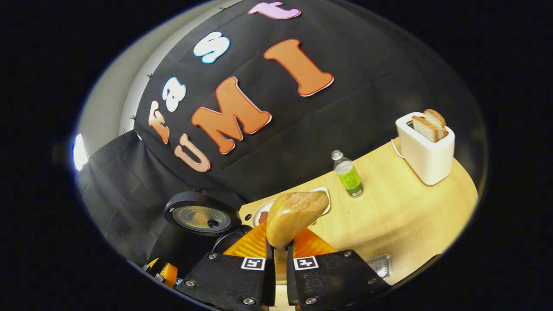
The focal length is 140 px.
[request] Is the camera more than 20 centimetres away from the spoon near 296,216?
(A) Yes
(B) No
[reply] B
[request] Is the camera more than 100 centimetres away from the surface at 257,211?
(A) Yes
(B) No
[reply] B
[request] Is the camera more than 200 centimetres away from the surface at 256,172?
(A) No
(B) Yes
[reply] A
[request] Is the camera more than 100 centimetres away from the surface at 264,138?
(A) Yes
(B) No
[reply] B
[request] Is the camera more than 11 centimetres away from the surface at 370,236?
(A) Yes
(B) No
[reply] A
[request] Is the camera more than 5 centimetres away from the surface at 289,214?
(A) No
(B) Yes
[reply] B
